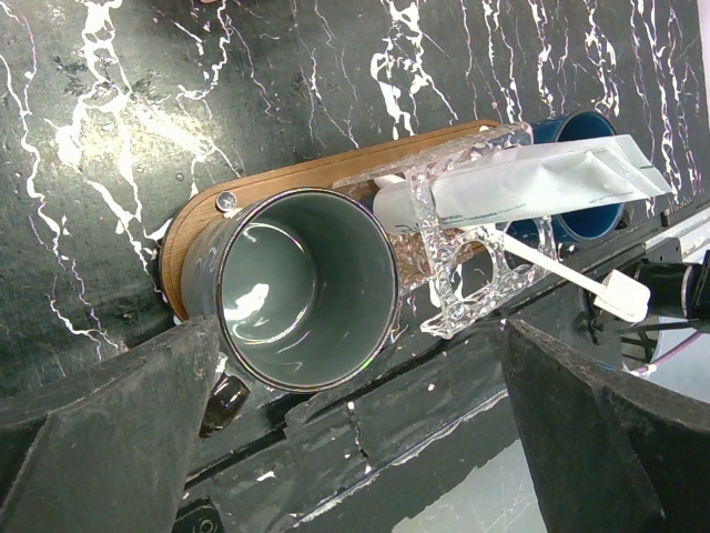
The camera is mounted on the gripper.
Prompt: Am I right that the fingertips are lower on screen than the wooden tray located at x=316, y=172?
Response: yep

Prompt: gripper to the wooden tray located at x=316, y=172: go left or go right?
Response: left

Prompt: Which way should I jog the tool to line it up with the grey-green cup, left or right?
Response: left

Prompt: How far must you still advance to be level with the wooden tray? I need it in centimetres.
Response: roughly 16.2 cm

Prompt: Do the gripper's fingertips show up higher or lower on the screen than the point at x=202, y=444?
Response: higher

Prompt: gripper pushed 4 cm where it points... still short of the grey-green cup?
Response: yep

